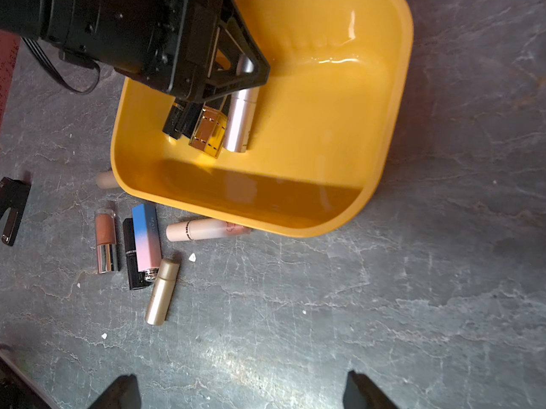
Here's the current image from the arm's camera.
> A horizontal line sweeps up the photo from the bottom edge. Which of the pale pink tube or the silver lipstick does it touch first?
the pale pink tube
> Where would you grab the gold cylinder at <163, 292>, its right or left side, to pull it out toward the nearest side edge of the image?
left
